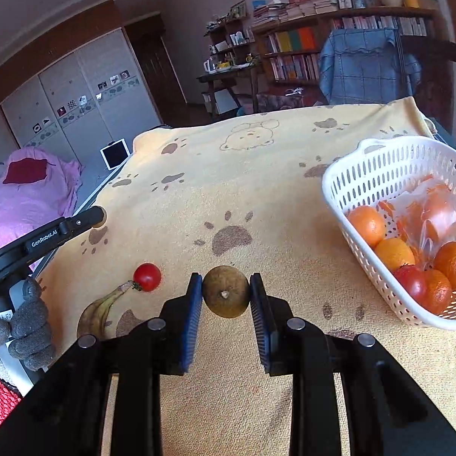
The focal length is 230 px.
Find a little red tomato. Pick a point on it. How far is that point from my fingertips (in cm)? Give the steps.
Where the fingertips would meet: at (225, 286), depth ≈ 12.9 cm
Little red tomato: at (146, 276), depth ≈ 21.7 cm
Ahead = object depth − fingertip depth = 21.7 − 12.9 = 8.8 cm
Right of the fingertips ≈ -7.7 cm
Down from the fingertips ≈ 1.7 cm
Distance = √(ahead² + right² + down²) = √(8.8² + (-7.7)² + 1.7²) = 11.8 cm
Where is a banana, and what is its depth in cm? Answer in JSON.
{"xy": [102, 309], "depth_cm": 21.1}
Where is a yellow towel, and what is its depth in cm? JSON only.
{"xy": [264, 202], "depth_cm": 26.8}
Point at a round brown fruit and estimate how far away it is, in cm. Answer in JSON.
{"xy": [225, 291], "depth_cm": 11.0}
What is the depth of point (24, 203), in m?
1.004
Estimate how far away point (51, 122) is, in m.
2.659
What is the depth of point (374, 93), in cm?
87.6
